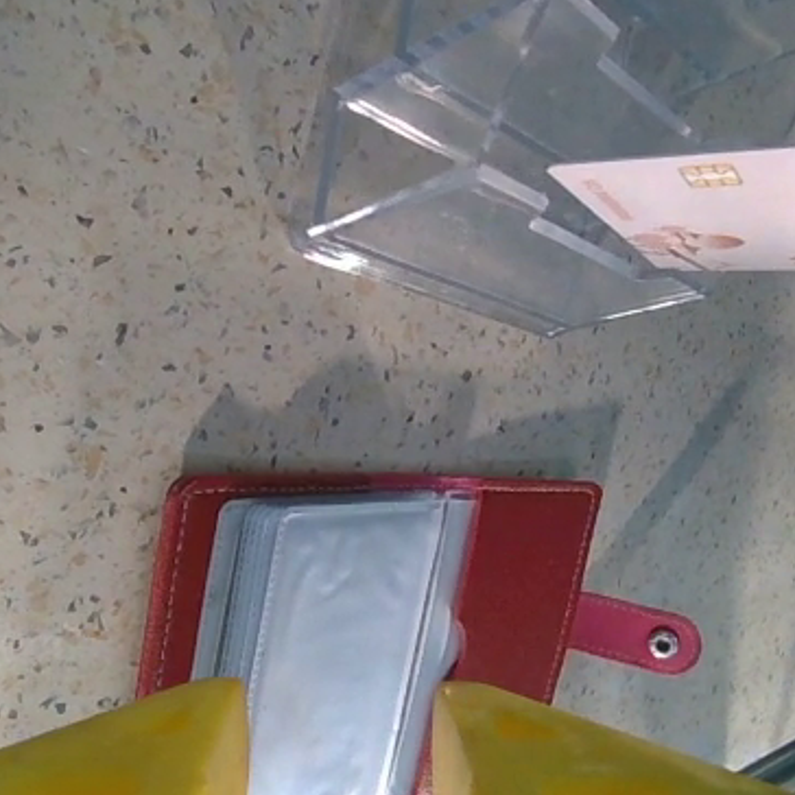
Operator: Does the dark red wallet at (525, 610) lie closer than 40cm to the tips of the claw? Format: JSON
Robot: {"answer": true}
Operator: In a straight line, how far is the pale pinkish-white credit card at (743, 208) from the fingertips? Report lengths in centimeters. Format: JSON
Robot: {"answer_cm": 13.7}
